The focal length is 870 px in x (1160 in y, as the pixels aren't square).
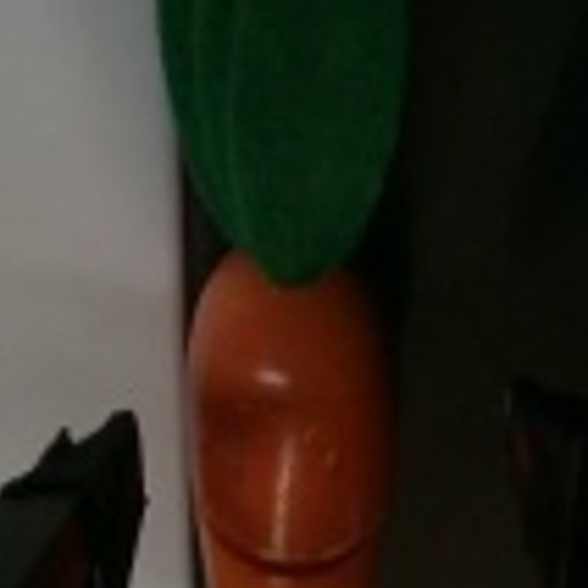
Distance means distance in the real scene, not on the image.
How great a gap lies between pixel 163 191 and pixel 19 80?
0.027 meters

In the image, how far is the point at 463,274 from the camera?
0.145 metres

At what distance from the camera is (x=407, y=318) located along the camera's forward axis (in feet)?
0.498

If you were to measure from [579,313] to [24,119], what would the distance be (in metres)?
0.096

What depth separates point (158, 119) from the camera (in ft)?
0.469

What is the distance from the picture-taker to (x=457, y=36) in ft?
0.416

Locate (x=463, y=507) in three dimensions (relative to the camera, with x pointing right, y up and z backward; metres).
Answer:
(0.033, -0.031, -0.170)

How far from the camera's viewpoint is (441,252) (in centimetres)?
14.4

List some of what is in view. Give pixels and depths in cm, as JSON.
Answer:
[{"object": "carrot", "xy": [296, 463], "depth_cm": 12.7}]

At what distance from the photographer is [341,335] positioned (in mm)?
128

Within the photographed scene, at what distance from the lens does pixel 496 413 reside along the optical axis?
6.20 inches

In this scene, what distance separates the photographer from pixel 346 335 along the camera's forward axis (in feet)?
0.423

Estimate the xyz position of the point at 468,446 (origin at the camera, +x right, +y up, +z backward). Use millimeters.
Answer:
(32, -21, -162)
